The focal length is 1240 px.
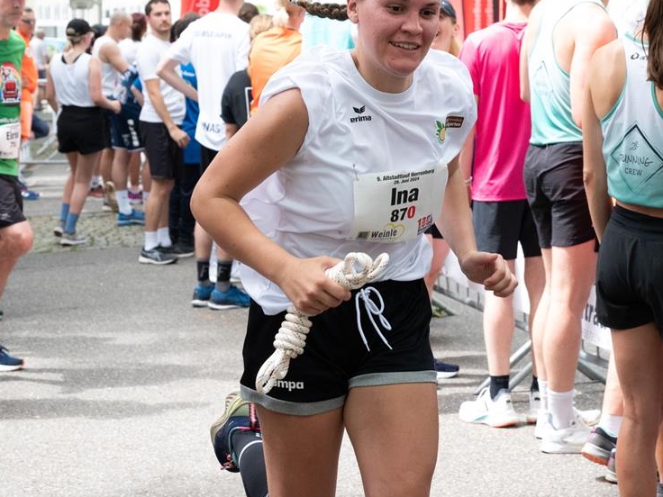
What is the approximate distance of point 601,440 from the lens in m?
5.39

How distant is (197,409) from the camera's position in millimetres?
6617

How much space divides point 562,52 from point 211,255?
17.2ft

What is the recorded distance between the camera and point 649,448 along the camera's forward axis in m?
4.01

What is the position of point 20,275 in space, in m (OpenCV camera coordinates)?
(-2.73, 0.23, 10.98)

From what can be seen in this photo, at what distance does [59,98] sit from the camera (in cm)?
1327

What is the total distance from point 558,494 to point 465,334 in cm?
328

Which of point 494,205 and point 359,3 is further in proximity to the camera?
point 494,205

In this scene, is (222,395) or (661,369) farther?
(222,395)

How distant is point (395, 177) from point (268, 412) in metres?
0.69

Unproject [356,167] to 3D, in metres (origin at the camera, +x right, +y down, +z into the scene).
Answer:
(0.06, -0.21, 3.15)

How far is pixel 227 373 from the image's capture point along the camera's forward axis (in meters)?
7.41

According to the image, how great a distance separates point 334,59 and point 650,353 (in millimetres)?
1493

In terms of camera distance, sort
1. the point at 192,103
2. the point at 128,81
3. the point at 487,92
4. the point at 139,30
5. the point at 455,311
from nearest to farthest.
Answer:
the point at 487,92, the point at 455,311, the point at 192,103, the point at 128,81, the point at 139,30

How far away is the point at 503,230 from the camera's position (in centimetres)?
632

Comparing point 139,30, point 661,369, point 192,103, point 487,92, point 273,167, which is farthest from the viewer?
point 139,30

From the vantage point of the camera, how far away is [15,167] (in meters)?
7.42

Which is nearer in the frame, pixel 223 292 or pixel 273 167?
pixel 273 167

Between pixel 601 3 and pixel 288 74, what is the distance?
2674mm

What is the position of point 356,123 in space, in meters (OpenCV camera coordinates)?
(0.06, -0.32, 3.15)

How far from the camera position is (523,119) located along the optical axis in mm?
6261

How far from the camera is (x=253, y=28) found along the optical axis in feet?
27.7

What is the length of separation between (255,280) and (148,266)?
26.8ft
